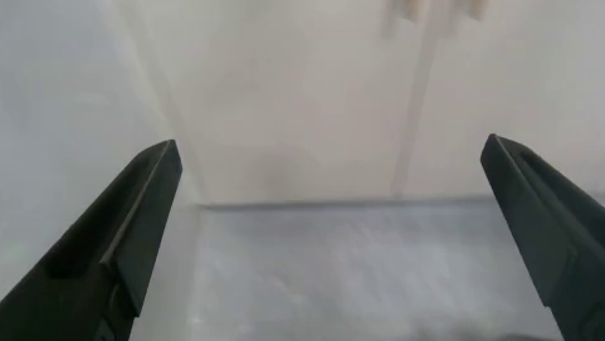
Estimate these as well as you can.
The real-world distance between point (542, 50) and point (434, 35) is approximately 0.16 metres.
Comparing point (518, 320) and point (238, 95), the smaller distance from the camera belongs to point (238, 95).
The photo places point (434, 35) at a depth of 0.55 metres.
